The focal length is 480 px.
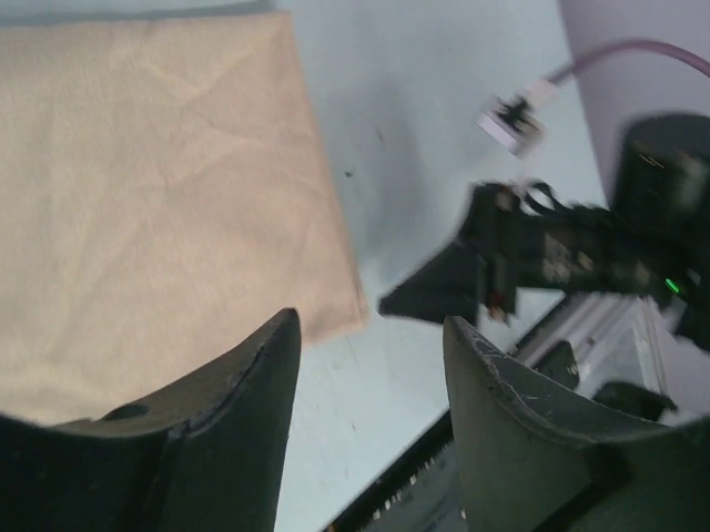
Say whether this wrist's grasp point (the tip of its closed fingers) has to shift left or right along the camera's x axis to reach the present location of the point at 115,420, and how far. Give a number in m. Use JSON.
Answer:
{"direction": "left", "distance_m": 0.040}

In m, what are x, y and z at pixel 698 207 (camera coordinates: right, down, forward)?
(0.194, -0.033, 0.259)

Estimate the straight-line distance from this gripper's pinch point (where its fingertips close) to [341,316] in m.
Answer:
0.248

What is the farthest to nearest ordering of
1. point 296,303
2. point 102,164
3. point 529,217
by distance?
1. point 296,303
2. point 529,217
3. point 102,164

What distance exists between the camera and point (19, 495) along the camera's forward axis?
38 millimetres

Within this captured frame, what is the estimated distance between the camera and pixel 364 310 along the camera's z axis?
40.9 cm

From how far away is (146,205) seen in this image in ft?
1.021

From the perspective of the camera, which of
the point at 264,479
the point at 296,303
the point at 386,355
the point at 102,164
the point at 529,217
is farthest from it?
the point at 386,355

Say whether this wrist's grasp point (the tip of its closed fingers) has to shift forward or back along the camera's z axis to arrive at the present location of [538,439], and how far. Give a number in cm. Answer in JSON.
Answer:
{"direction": "back", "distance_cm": 8.9}

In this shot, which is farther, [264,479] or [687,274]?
[687,274]

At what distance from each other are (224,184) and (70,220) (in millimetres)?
96

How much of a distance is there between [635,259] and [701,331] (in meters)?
0.056

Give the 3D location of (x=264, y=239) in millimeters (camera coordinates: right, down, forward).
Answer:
(-66, -19, 355)

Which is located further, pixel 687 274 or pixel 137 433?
pixel 687 274

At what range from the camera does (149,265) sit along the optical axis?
0.314 meters

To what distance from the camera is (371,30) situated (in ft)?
1.325

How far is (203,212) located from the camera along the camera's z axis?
33.0 cm

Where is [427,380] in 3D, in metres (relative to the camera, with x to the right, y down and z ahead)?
(0.070, 0.111, 0.456)

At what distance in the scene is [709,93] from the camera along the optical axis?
0.519 m

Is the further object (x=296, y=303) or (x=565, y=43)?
(x=565, y=43)

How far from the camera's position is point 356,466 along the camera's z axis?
41.3 centimetres

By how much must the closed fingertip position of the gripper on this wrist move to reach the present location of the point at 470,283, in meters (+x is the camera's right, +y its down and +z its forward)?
(0.077, -0.006, 0.182)

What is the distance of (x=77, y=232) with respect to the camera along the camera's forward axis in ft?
0.954

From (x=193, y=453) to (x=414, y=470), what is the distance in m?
0.431

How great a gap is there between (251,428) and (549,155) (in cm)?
54.8

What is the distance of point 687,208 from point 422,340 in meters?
0.249
